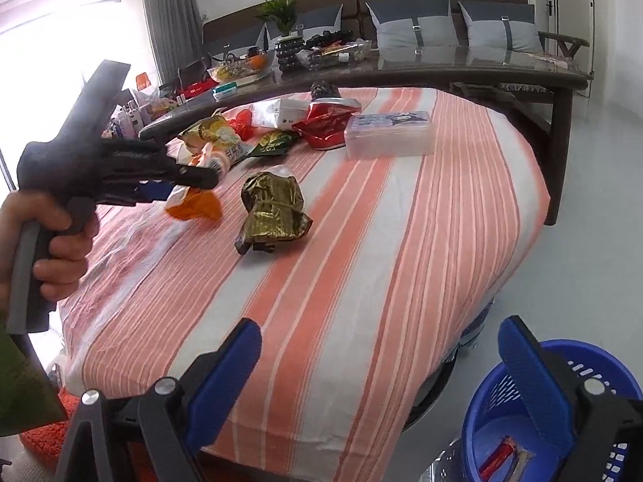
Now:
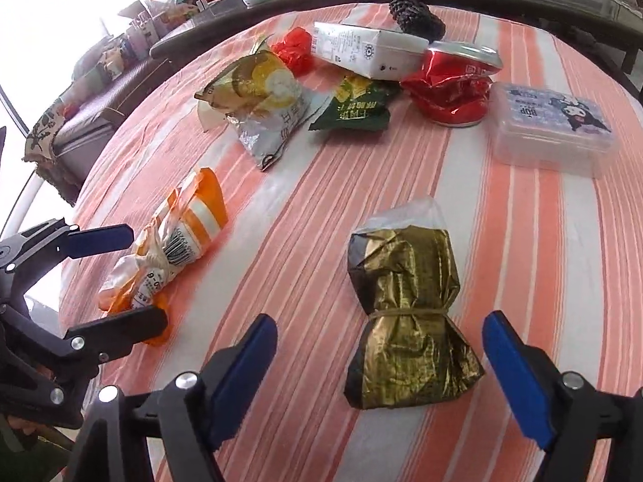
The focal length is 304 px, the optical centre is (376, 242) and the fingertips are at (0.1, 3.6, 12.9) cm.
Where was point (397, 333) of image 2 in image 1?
[261, 208]
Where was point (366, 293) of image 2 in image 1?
[251, 203]
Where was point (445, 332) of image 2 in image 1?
[291, 211]
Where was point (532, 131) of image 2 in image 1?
[362, 132]
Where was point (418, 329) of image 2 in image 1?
[273, 207]
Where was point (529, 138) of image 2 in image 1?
[360, 136]
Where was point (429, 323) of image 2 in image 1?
[281, 207]
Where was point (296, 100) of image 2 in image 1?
[235, 145]
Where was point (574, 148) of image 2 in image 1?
[394, 135]
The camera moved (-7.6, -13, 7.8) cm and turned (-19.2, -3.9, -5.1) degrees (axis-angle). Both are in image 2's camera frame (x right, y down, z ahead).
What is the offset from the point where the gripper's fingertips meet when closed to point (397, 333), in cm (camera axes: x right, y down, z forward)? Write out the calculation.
Same point in image 1: (261, 208)
Lens distortion: small
Corrected for the turn = (261, 208) rotated by (19.2, 3.9, 5.1) degrees = (282, 88)
Disparity in y = 88 - 333 = -245 px
Pixels from centre = 88 - 242 = -154 px
Depth = (focal length × move down - pixels from centre × move ahead) / disparity = (304 × (-13) - (-154) × 7.8) / (-245) = (-3952 - (-1201.2)) / (-245) = -2750.8 / (-245) = 11.2 cm
Right of the camera = (x - centre x) × depth / focal length = (397 - 376) × 11.2 / 304 = 0.8 cm
Down from the camera = (y - centre y) × depth / focal length = (333 - 242) × 11.2 / 304 = 3.4 cm
From the fingertips = (right, down, depth) - fingertips = (0.8, 3.4, 11.2) - (0.1, 3.6, 12.9) = (0.7, -0.2, -1.7) cm
Between the fingers? yes
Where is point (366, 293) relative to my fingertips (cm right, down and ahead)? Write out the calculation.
Same point in image 1: (251, 203)
Lens distortion: small
Corrected for the turn = (251, 203) rotated by (19.2, 3.9, 5.1) degrees = (271, 81)
Disparity in y = 81 - 293 = -212 px
Pixels from centre = 81 - 242 = -161 px
Depth = (focal length × move down - pixels from centre × move ahead) / disparity = (304 × (-13) - (-161) × 7.8) / (-212) = (-3952 - (-1255.8)) / (-212) = -2696.2 / (-212) = 12.7 cm
Right of the camera = (x - centre x) × depth / focal length = (366 - 376) × 12.7 / 304 = -0.4 cm
Down from the camera = (y - centre y) × depth / focal length = (293 - 242) × 12.7 / 304 = 2.1 cm
From the fingertips = (right, down, depth) - fingertips = (-0.4, 2.1, 12.7) - (0.1, 3.6, 12.9) = (-0.5, -1.5, -0.2) cm
Between the fingers? maybe
